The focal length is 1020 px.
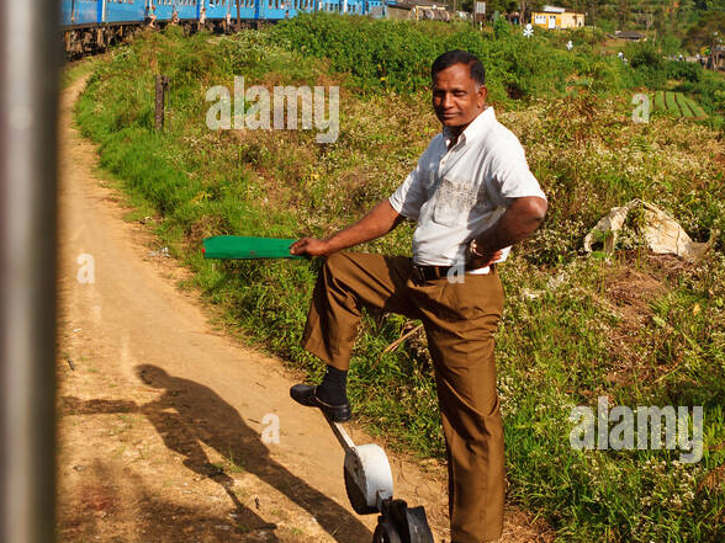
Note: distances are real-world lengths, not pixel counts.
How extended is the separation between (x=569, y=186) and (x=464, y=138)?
481 cm

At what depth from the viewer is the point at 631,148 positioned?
8.99 meters

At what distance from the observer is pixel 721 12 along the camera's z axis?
4310 centimetres

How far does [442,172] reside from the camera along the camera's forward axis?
369 cm

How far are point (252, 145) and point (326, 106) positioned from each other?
123 inches

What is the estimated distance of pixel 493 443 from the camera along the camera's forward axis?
3.62 m

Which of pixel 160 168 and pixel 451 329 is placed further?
pixel 160 168

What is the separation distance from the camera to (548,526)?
15.5 ft

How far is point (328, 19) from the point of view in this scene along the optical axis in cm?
2144

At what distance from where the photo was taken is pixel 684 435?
499 centimetres

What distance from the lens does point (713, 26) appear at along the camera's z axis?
39292mm

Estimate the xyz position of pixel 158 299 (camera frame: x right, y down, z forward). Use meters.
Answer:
(-1.53, 0.21, 7.60)

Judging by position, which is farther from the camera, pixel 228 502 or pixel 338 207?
pixel 338 207

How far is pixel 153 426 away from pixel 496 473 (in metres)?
2.40

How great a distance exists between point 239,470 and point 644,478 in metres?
1.84

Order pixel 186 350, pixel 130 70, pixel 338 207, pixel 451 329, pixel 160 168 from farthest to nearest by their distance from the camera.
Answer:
pixel 130 70, pixel 160 168, pixel 338 207, pixel 186 350, pixel 451 329

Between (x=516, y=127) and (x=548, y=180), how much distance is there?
1.63 metres

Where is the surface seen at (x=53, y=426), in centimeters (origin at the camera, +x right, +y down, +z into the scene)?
(-15, 8, 50)

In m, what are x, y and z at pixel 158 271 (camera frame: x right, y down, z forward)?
(-1.67, 0.00, 8.30)

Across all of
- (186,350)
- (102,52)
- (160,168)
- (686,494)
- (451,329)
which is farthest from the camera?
(102,52)

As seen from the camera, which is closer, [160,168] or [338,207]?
[338,207]

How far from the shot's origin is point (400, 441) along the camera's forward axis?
542 cm

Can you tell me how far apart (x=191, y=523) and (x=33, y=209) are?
165 inches
